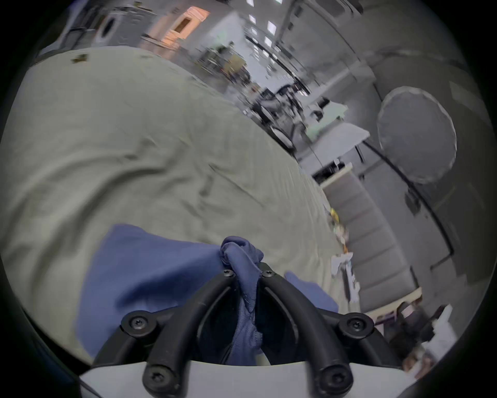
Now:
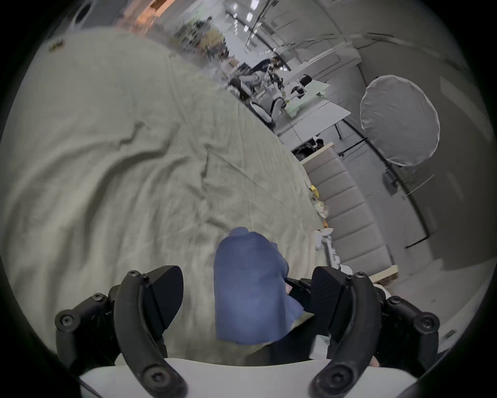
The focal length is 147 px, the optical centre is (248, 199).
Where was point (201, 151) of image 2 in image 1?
[205, 170]
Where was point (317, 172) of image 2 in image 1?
[337, 196]
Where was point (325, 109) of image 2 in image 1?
[345, 132]
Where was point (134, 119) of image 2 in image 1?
[140, 137]
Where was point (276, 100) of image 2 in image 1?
[297, 124]
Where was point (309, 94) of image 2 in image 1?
[328, 116]
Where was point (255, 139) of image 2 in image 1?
[269, 161]
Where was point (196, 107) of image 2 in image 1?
[207, 129]
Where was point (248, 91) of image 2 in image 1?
[269, 116]
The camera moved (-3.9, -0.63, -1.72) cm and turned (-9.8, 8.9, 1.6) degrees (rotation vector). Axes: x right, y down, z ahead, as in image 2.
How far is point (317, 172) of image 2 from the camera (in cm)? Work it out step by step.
Match in image 1: (337, 196)
Lens distortion: too large to triangulate
Estimated depth ≈ 118.0 cm
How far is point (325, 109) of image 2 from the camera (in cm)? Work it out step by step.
Match in image 1: (345, 132)
Lens distortion: too large to triangulate
Estimated depth ≈ 264.7 cm
